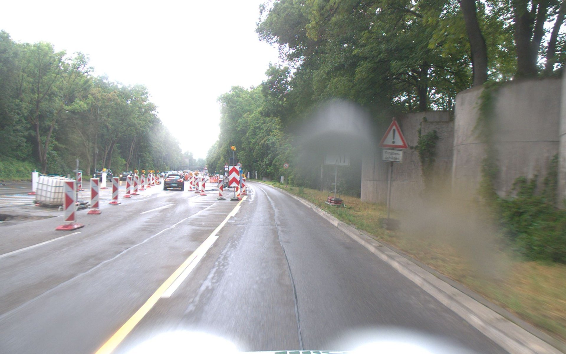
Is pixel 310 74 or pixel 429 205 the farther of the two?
pixel 310 74

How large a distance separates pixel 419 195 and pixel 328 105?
5925 mm

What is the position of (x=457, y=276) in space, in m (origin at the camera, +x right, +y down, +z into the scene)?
(2.44, 1.40, 6.84)

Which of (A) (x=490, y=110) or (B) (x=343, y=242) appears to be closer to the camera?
(B) (x=343, y=242)

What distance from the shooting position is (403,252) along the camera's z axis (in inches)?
355

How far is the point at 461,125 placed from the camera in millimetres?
13915

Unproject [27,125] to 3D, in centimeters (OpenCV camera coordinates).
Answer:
(-2947, -523, 5403)

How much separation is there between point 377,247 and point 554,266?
3.33 metres

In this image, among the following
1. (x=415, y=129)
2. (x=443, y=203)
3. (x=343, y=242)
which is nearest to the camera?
(x=343, y=242)

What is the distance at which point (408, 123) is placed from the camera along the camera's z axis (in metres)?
22.0

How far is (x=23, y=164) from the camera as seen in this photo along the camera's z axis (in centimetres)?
5004

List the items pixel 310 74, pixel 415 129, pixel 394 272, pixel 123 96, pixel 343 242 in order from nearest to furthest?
pixel 394 272 → pixel 343 242 → pixel 415 129 → pixel 310 74 → pixel 123 96

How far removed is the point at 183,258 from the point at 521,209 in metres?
6.46

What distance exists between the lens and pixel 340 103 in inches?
895

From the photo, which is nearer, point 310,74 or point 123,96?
point 310,74

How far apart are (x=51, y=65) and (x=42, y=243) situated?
5537 cm

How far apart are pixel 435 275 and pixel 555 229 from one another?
301 cm

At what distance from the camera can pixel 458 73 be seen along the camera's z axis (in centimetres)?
2214

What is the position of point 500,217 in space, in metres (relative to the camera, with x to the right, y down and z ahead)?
(4.23, 0.82, 9.45)

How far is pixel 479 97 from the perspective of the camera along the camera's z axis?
12.8m

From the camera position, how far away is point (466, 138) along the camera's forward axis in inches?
533

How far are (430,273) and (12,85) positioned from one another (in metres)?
51.9

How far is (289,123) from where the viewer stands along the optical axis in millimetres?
47948
